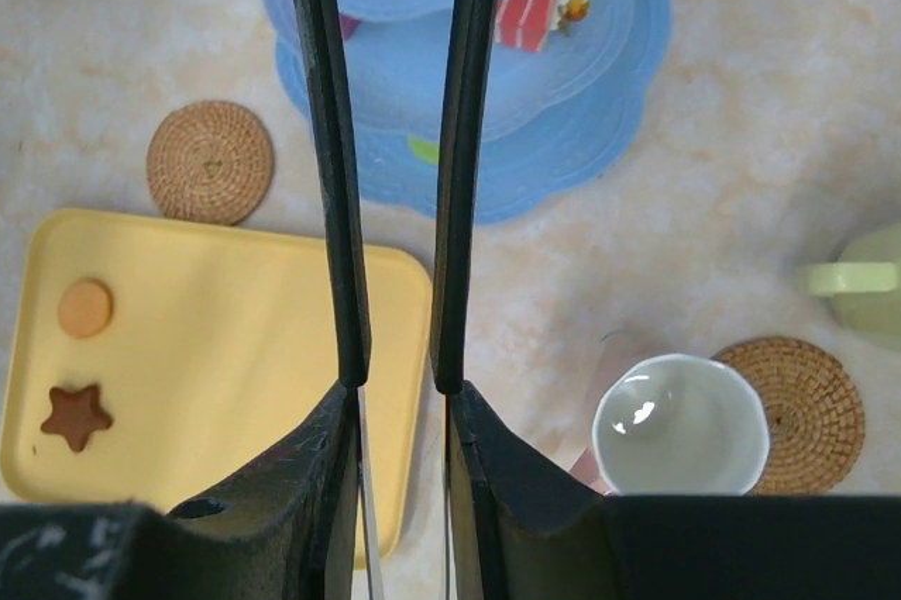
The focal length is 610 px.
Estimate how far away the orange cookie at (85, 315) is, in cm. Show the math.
True size ~ 4.3 cm
Edges: (85, 279), (85, 337)
Apparent size = 337 - 279 = 58 px
Depth = focal length * true size / apparent size = 610 * 4.3 / 58 = 45.2 cm
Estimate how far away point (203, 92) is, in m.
0.457
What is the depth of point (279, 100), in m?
0.449
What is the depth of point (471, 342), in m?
0.424
